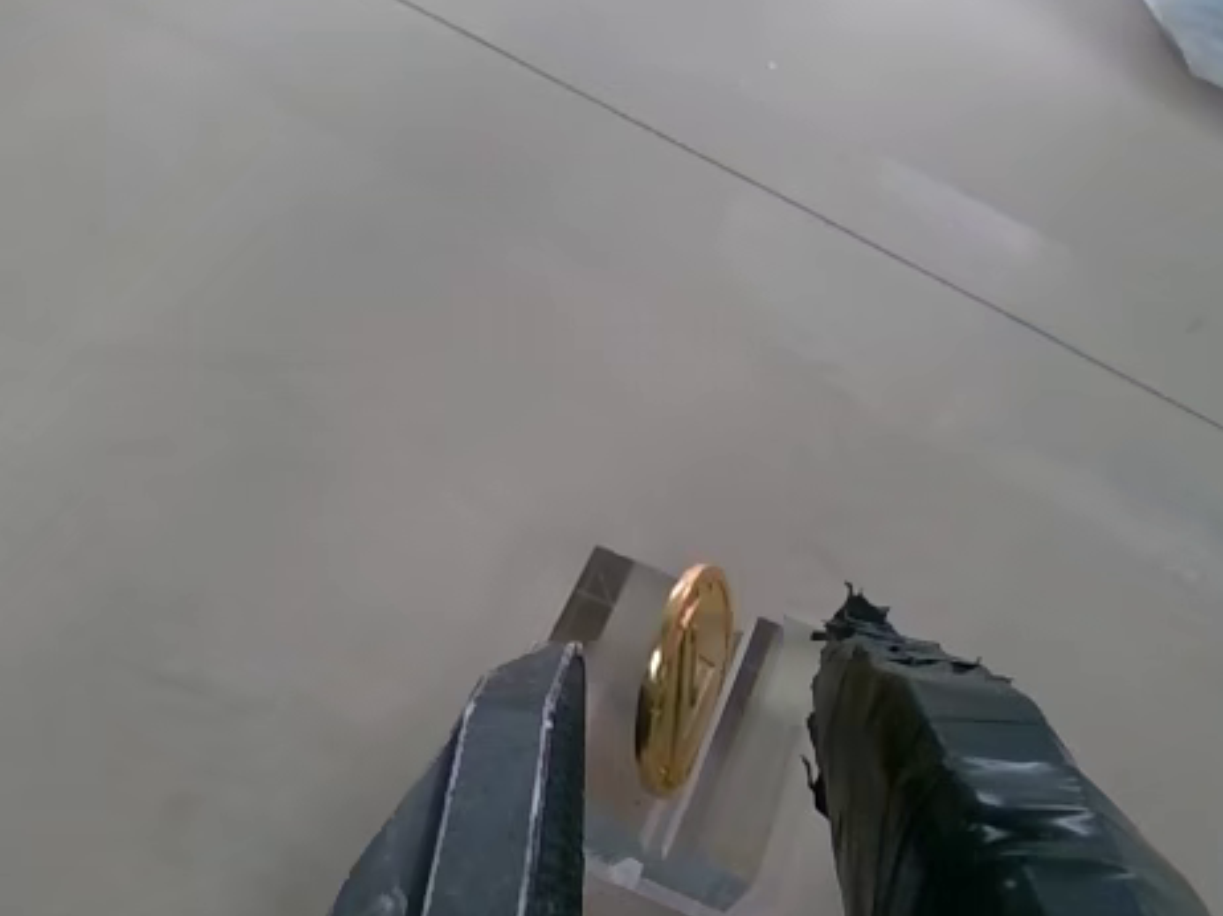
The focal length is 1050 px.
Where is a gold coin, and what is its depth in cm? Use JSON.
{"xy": [684, 673], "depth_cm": 11.7}
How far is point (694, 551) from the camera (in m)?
0.139
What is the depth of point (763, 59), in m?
0.199
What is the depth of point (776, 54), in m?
0.201
